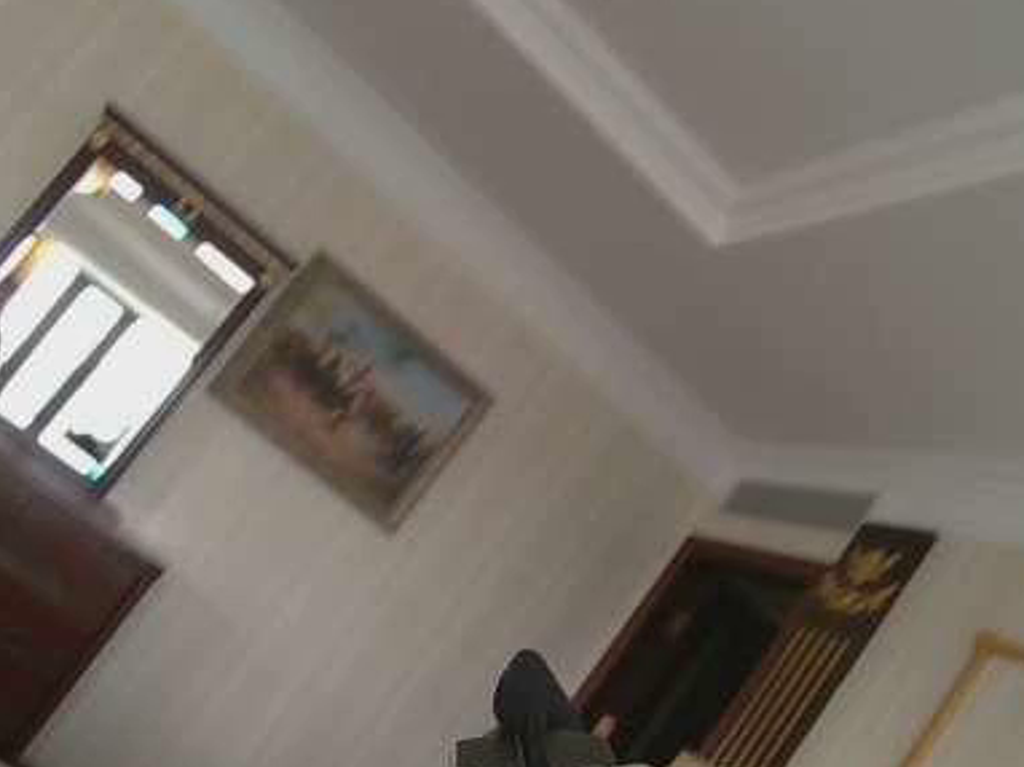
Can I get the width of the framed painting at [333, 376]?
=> 30.3 in
